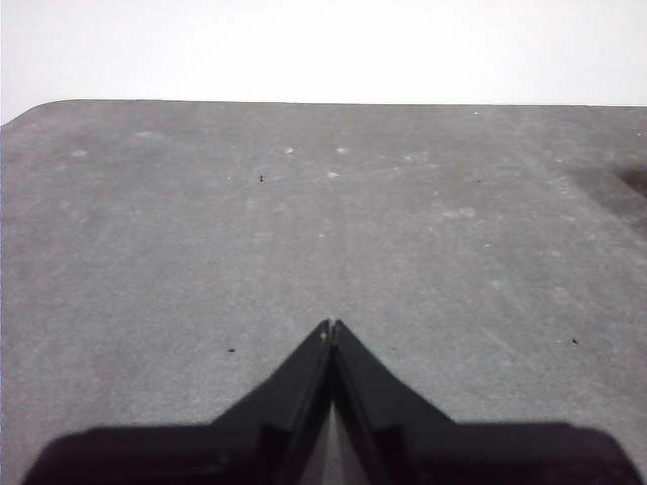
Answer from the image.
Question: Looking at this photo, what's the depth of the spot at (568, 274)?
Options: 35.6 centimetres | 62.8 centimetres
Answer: 35.6 centimetres

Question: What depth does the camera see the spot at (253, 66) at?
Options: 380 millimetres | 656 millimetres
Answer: 656 millimetres

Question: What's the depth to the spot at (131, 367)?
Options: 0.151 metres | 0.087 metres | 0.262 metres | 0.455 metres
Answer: 0.262 metres

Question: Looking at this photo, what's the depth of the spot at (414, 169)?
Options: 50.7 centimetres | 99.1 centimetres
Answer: 50.7 centimetres

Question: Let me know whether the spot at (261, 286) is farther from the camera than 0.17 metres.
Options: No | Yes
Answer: Yes

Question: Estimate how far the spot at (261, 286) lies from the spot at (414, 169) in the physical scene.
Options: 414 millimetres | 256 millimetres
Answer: 256 millimetres

